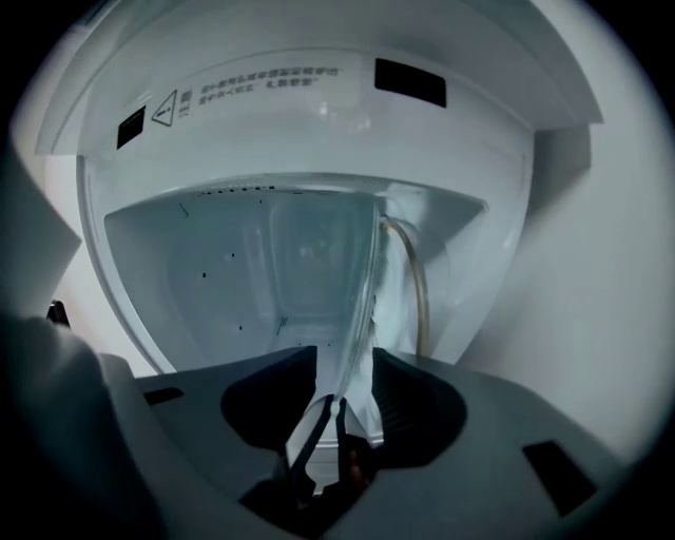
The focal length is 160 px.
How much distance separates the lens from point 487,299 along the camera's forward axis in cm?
7.1
